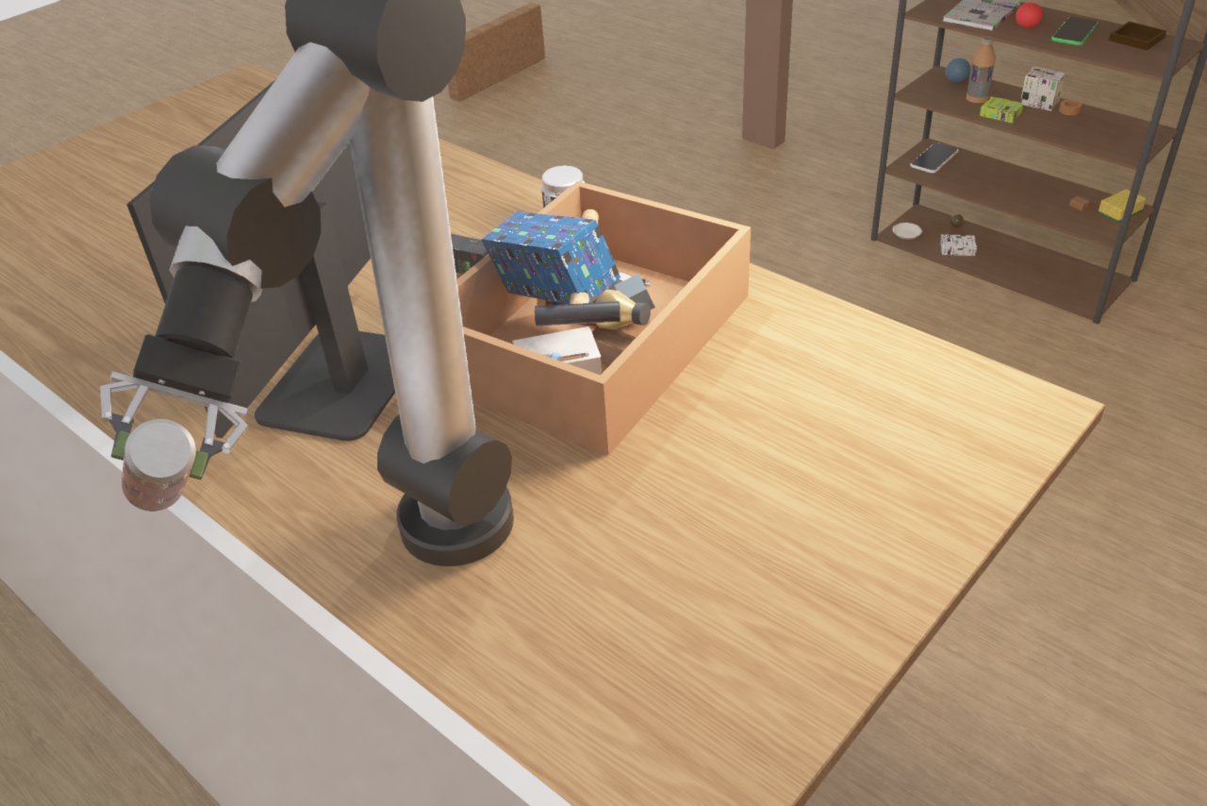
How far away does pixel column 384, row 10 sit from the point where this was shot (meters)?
Roughly 0.88m
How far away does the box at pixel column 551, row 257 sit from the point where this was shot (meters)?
Roughly 1.44m
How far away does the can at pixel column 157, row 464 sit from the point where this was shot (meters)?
Roughly 0.87m
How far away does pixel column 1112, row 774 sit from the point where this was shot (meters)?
Roughly 1.96m
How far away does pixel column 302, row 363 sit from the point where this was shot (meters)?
Roughly 1.58m
